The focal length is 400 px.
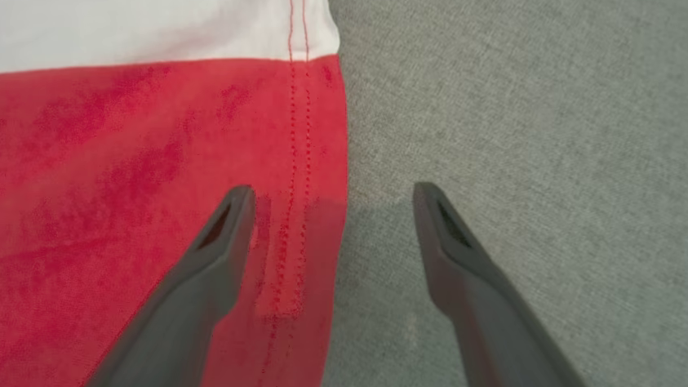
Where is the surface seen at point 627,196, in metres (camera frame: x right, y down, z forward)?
(0.091, 0.001, 0.135)

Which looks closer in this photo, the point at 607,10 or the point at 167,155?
the point at 167,155

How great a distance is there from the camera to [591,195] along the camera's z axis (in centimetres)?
13.4

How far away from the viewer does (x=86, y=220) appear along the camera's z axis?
4.34 inches

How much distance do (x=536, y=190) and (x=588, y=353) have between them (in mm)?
51

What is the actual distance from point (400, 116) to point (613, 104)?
0.240 ft

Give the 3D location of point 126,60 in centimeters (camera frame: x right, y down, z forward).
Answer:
(-6.9, -4.2, 12.0)

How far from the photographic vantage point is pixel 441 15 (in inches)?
5.41

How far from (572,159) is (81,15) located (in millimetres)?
169

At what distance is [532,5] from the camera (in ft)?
0.463

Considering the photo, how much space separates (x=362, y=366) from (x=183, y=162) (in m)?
0.081

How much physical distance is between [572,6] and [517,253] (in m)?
0.091

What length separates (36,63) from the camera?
0.117m

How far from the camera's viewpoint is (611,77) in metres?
0.140

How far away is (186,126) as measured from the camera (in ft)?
0.387

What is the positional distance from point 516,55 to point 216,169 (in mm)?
107

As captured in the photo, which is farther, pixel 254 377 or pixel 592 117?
pixel 592 117

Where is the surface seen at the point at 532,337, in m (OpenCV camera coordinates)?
(0.030, 0.023, 0.068)

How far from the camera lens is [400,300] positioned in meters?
0.126

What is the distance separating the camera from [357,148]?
12.9cm
